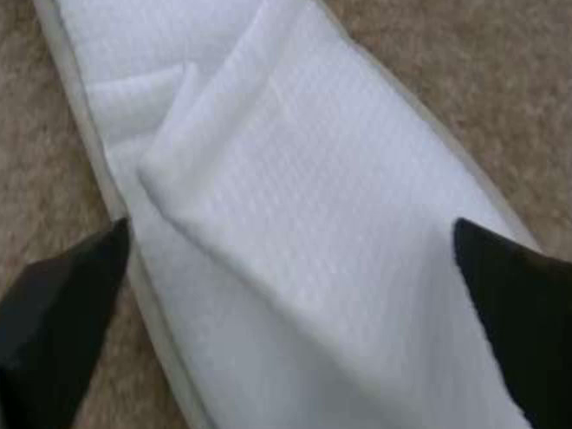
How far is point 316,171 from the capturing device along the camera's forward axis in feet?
0.484

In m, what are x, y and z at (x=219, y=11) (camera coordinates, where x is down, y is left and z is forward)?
(-0.056, 0.025, 0.154)

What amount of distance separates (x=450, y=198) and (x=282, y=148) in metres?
0.061

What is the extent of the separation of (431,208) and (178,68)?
0.315ft

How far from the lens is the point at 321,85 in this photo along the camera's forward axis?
6.17 inches

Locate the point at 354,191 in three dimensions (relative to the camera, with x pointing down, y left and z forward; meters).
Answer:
(-0.006, -0.024, 0.148)

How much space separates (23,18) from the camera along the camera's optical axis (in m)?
0.146

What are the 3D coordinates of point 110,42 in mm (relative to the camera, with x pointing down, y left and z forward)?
(-45, 62, 142)

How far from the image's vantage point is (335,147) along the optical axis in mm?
152

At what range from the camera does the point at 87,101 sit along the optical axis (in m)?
0.137

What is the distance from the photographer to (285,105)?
0.151 meters

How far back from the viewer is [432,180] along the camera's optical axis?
15.3 cm

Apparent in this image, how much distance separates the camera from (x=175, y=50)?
0.479 feet

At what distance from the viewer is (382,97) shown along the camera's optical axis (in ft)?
0.526
